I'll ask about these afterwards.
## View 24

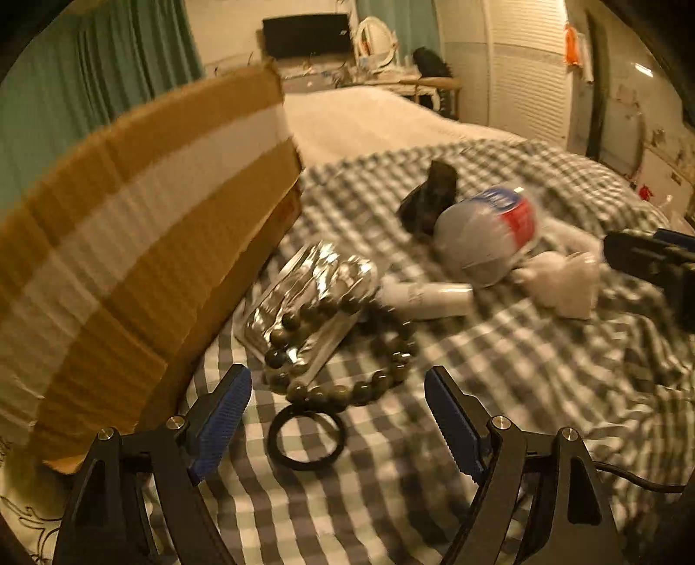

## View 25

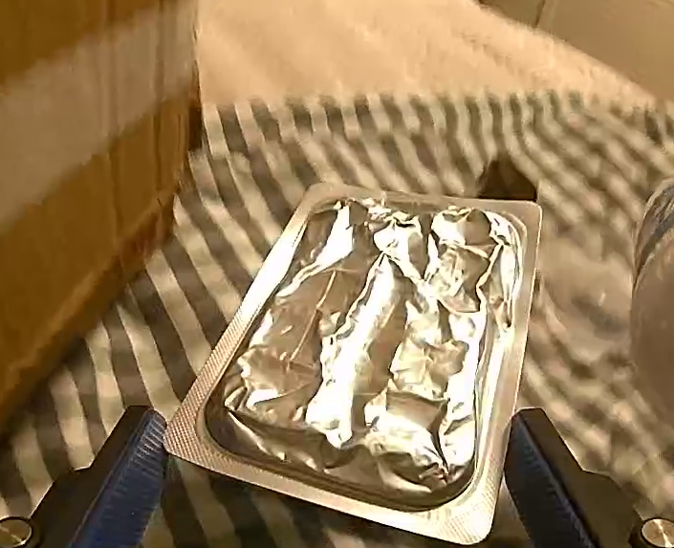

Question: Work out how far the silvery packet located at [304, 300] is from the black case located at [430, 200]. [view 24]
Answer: About 12.7 cm

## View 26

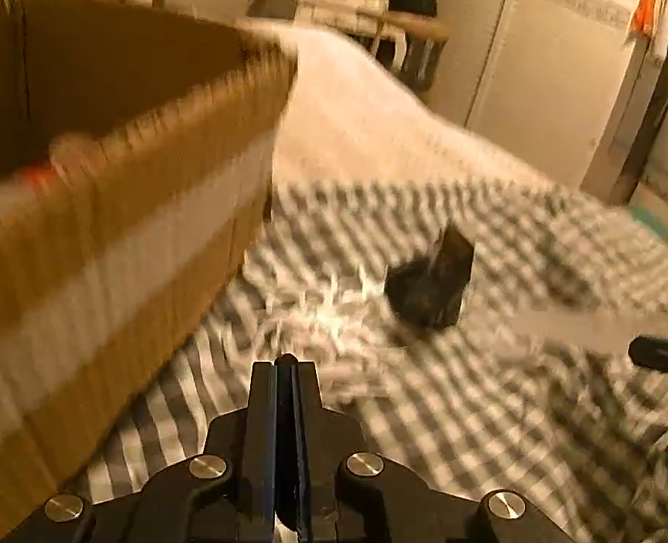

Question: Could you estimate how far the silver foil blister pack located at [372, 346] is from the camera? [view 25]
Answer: About 13.1 cm

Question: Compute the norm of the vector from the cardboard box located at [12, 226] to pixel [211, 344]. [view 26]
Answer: About 18.1 cm

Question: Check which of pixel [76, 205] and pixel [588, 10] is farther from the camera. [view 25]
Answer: Pixel [588, 10]

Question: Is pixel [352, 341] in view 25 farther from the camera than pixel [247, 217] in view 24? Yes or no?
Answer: No

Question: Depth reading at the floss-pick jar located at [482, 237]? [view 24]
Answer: About 14.9 cm

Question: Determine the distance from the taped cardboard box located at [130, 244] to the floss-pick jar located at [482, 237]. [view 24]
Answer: About 18.9 cm

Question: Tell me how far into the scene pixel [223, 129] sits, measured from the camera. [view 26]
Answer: About 16.2 cm

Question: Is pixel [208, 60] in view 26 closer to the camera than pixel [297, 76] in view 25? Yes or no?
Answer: Yes

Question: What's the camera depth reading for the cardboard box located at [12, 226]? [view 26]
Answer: About 8.2 cm

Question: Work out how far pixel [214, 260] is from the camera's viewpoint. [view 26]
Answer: About 21.5 cm

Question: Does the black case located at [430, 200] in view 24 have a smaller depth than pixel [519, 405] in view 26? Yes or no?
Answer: Yes

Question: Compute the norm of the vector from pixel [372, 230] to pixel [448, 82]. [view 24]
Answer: About 179.0 cm

